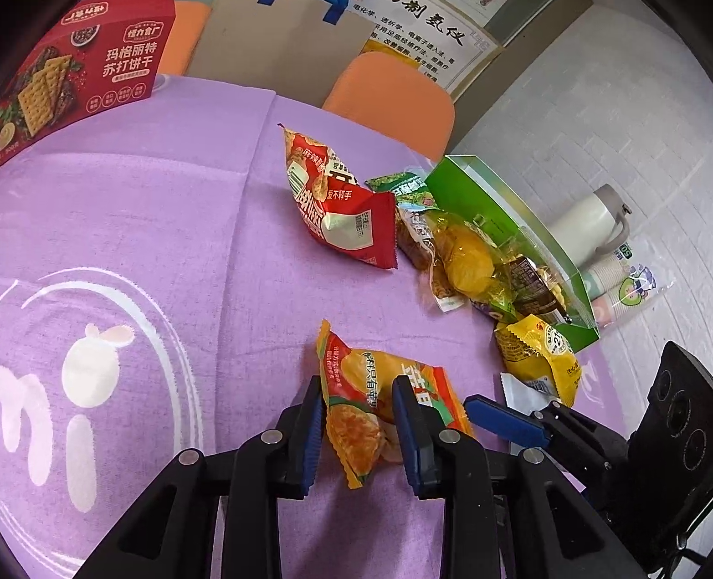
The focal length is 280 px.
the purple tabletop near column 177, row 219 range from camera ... 0.14 metres
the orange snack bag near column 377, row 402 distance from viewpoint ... 0.11 metres
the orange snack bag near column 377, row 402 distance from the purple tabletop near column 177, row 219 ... 0.15 metres
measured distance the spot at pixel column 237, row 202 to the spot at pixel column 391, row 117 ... 0.62 metres
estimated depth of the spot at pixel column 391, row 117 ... 0.63 metres
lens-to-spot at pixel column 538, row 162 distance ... 0.69 metres
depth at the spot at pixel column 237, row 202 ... 0.17 metres
